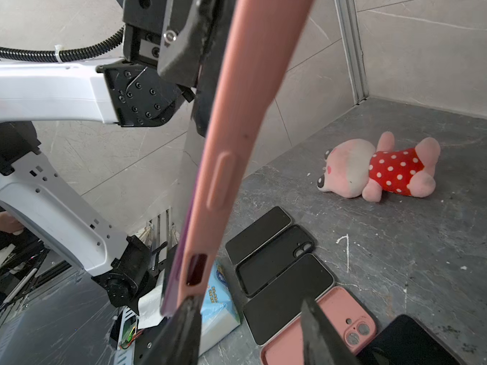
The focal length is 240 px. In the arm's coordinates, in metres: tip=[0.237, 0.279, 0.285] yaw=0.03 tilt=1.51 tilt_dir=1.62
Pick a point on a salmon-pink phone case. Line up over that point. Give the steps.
Salmon-pink phone case: pixel (347, 315)
Where the gripper would land: (253, 307)
Error right in the image: about 0.030 m
Error up in the image: about 0.134 m, ignoring height (the point only appears below the landing spot because of the viewpoint)
Image right, in the arm's axes = (cos(yaw), sin(yaw)) = (cos(0.03), sin(0.03)) = (1.000, 0.030)
Image up, in the arm's axes = (-sin(yaw), cos(yaw)) = (-0.030, 1.000)
Move = error right * image right + error up * image up = 0.030 * (1.000, 0.030) + 0.134 * (-0.030, 1.000) = (0.026, 0.135) m
Target = tip + move = (0.237, 0.279) + (0.026, 0.135) = (0.263, 0.414) m
Length of the move = sqrt(0.026^2 + 0.135^2) = 0.137 m
Lined up already (within 0.02 m)? 0.137 >= 0.02, so no
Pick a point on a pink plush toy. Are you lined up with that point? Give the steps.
Pink plush toy: pixel (363, 170)
Where the gripper would land: (253, 307)
Error right in the image: about 0.137 m
Error up in the image: about 0.326 m
Image right, in the arm's axes = (cos(yaw), sin(yaw)) = (cos(0.03), sin(0.03)) = (1.000, 0.030)
Image up, in the arm's axes = (-sin(yaw), cos(yaw)) = (-0.030, 1.000)
Move = error right * image right + error up * image up = 0.137 * (1.000, 0.030) + 0.326 * (-0.030, 1.000) = (0.127, 0.330) m
Target = tip + move = (0.237, 0.279) + (0.127, 0.330) = (0.364, 0.609) m
Length of the move = sqrt(0.127^2 + 0.330^2) = 0.354 m
Lined up (within 0.02 m)? 0.354 >= 0.02, so no
